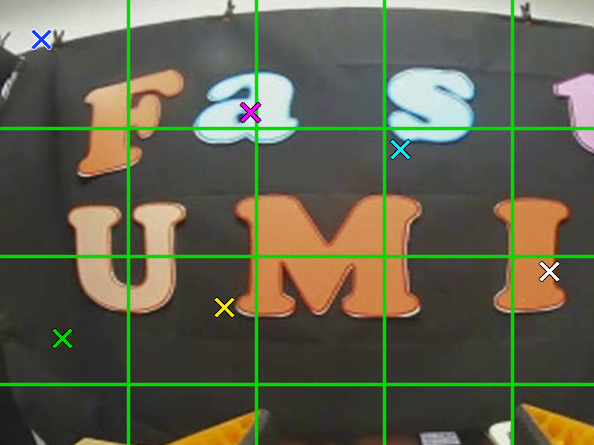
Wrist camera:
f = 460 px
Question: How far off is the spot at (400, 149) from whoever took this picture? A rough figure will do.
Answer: Approximately 34 in

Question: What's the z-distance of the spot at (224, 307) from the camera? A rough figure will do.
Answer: Approximately 34 in

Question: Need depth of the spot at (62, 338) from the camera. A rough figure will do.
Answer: Approximately 36 in

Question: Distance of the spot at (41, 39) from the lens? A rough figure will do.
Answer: Approximately 64 in

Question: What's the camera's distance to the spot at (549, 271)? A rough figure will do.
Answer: Approximately 31 in

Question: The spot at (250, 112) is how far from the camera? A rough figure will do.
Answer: Approximately 36 in

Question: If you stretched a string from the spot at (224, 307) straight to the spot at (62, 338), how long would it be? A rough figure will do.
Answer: Approximately 16 in

